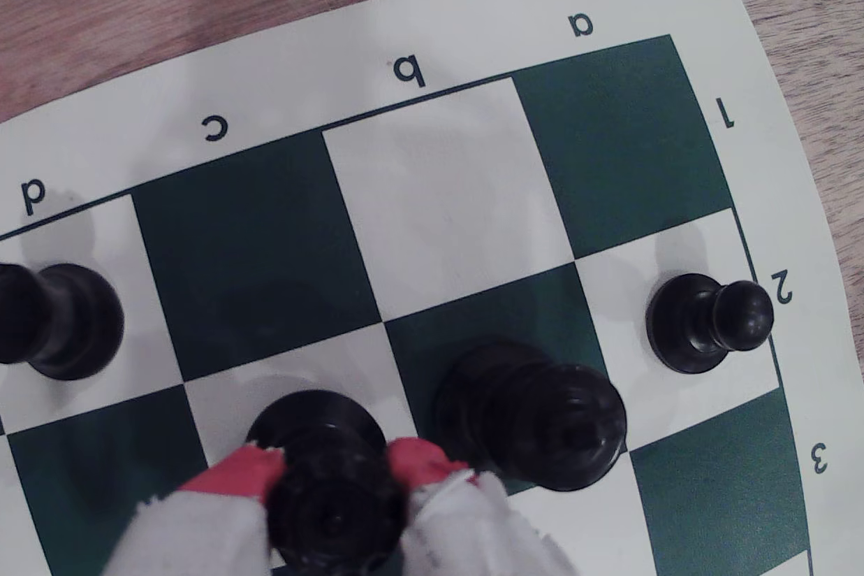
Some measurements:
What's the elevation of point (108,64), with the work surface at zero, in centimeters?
approximately 0.0 centimeters

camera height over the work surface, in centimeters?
approximately 15.4 centimeters

